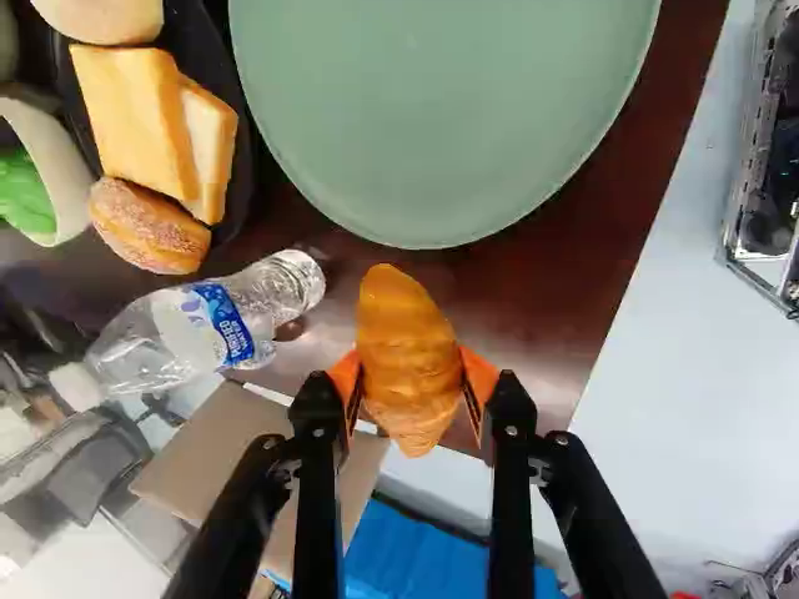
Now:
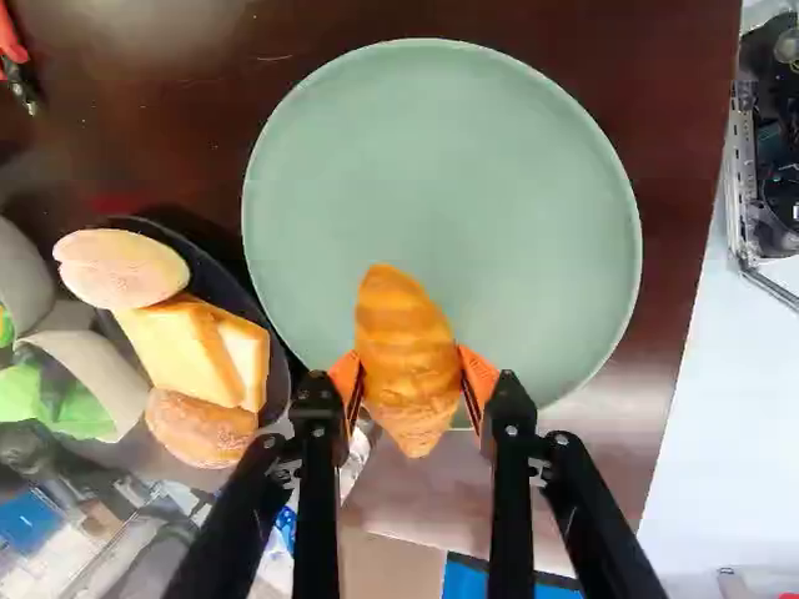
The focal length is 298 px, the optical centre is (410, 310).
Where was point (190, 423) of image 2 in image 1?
[133, 212]
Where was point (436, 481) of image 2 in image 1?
hidden
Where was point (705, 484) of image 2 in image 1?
[635, 471]
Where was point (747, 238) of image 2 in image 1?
[740, 231]
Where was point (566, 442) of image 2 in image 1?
on the gripper
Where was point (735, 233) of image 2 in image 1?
[732, 222]
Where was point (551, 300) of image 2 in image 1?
[556, 61]
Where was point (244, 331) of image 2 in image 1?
[209, 101]
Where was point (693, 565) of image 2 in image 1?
hidden
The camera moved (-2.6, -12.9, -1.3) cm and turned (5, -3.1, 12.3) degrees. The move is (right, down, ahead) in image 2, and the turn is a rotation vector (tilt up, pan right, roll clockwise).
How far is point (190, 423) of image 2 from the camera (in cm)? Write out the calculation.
Match in image 1: (133, 212)
Lens distortion: small
Corrected for the turn = (133, 212) rotated by (-5, 3.1, -12.3) degrees = (155, 299)
Disparity in y = 299 - 423 = -124 px
Pixels from centre = 299 - 310 = -11 px
Depth = (focal length · move down - pixels from centre · move ahead) / disparity = (298 · (-12.9) - (-11) · (-1.3)) / (-124) = (-3844.2 - 14.3) / (-124) = -3858.5 / (-124) = 31.1 cm
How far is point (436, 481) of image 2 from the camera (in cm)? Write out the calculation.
Match in image 1: hidden, so can't triangulate
Depth ≈ 31.7 cm
